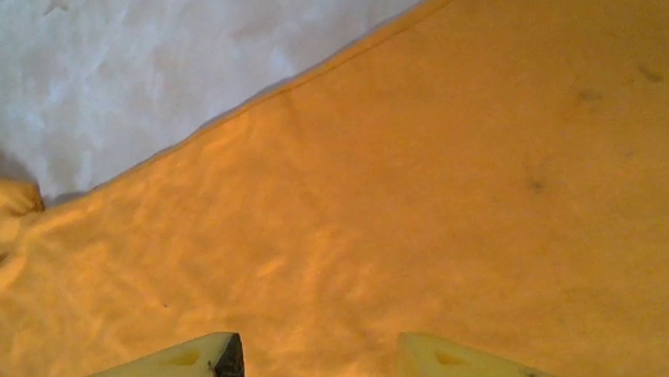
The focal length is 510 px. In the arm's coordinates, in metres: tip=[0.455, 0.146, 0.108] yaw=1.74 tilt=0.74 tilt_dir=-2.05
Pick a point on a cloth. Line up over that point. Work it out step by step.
Cloth: at (493, 179)
Where the gripper would land: (481, 265)
Offset right in the image ≈ 0.004 m
Offset up in the image ≈ 0.029 m
Image right, in the arm's axes = (cos(yaw), sin(yaw)) = (cos(1.74), sin(1.74)) = (-0.168, 0.986)
Image up, in the arm's axes = (-sin(yaw), cos(yaw)) = (-0.986, -0.168)
Move = offset right · image right + offset up · image up = 0.004 · (-0.168, 0.986) + 0.029 · (-0.986, -0.168) = (-0.029, -0.001) m
Goal = tip + move = (0.455, 0.146) + (-0.029, -0.001) = (0.426, 0.145) m
Length of the move = √((-0.029)² + (-0.001)²) = 0.029 m
Lined up before moving (within 0.02 m)? 0.029 ≥ 0.02, so no
